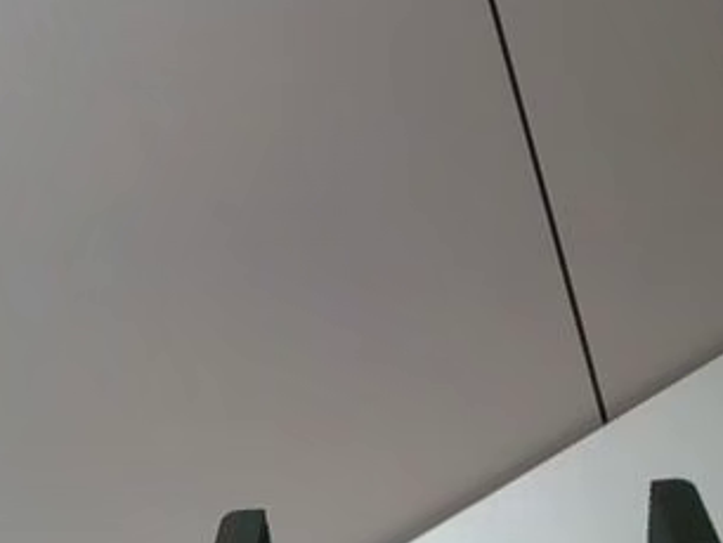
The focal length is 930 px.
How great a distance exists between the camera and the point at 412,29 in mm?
503

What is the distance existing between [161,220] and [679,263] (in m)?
0.34

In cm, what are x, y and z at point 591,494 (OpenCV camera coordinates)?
(13.4, 12.9, 54.0)

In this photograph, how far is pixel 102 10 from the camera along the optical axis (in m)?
0.44

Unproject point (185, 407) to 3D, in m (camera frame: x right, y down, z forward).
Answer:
(-0.090, 0.070, 0.496)

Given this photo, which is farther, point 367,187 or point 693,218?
point 693,218

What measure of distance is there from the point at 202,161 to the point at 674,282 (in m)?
0.33

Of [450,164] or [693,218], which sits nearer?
[450,164]

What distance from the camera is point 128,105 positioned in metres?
0.46

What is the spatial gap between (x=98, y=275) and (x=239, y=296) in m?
0.07

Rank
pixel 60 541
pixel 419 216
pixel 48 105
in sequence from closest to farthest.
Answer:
pixel 48 105
pixel 60 541
pixel 419 216

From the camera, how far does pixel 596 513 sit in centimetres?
52.4

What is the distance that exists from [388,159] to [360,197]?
0.03m

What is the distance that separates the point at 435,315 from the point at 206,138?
169 millimetres

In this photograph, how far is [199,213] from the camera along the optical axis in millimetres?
479

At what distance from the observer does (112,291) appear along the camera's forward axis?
0.47 m

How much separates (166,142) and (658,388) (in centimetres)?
36.6

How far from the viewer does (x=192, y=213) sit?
1.568 feet

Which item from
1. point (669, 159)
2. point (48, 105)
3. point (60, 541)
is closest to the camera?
point (48, 105)

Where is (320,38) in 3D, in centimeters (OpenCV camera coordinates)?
(-2.1, -12.2, 48.5)

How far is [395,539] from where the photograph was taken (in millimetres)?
561

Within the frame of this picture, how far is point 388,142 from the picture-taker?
1.679 ft

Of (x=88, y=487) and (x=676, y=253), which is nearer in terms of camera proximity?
(x=88, y=487)
